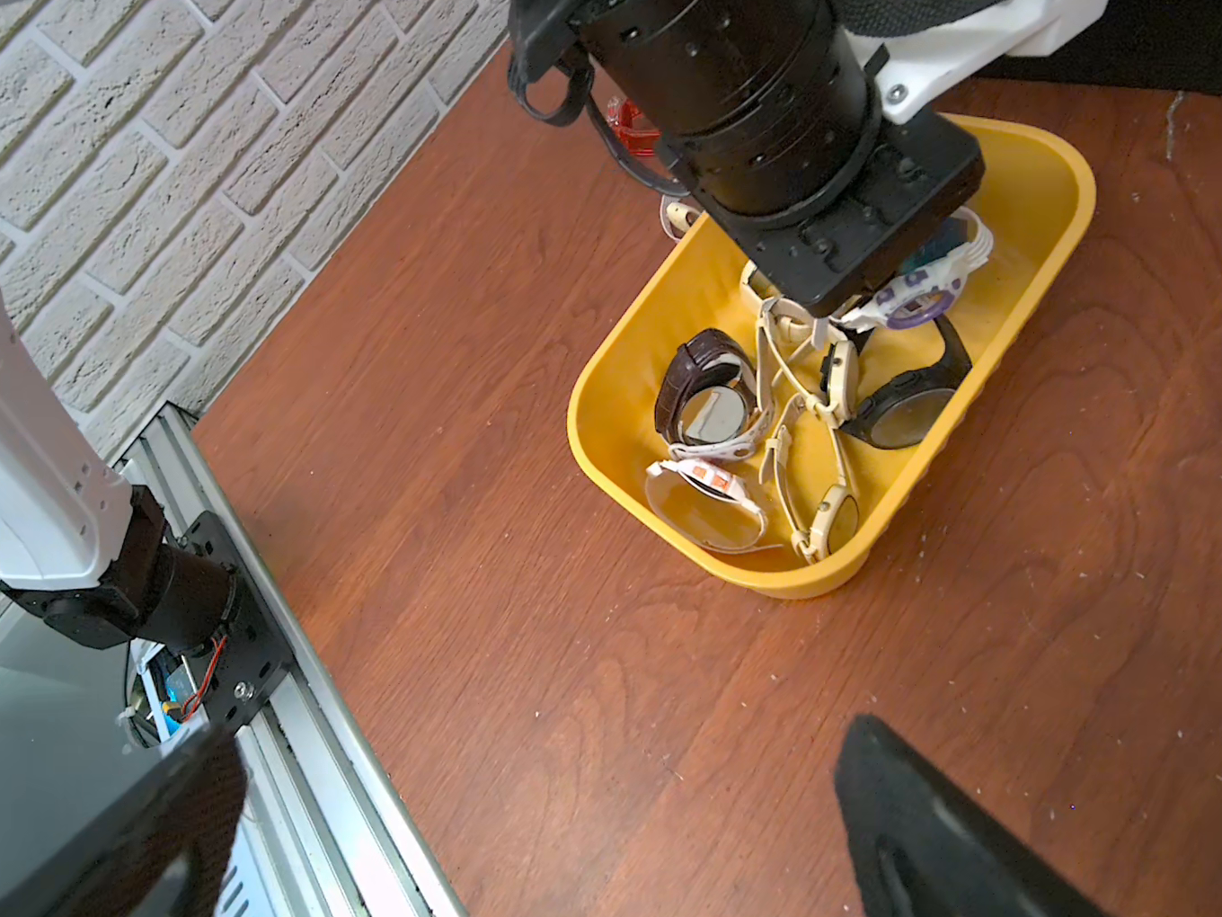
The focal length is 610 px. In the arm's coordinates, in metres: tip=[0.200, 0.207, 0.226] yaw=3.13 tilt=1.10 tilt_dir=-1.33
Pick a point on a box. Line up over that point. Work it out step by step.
Box: at (783, 578)
Where the gripper would land: (778, 813)
Error right in the picture ≈ 0.026 m
Error up in the picture ≈ 0.071 m
Picture right, in the arm's axes = (cos(yaw), sin(yaw)) = (cos(3.13), sin(3.13)) = (-1.000, 0.012)
Picture up, in the arm's axes = (-sin(yaw), cos(yaw)) = (-0.012, -1.000)
Move = error right × picture right + error up × picture up = 0.026 × (-1.000, 0.012) + 0.071 × (-0.012, -1.000) = (-0.027, -0.071) m
Goal = tip + move = (0.200, 0.207) + (-0.027, -0.071) = (0.173, 0.136) m
Distance to move = √((-0.027)² + (-0.071)²) = 0.076 m
Already lined up (within 0.02 m)? 0.076 ≥ 0.02, so no
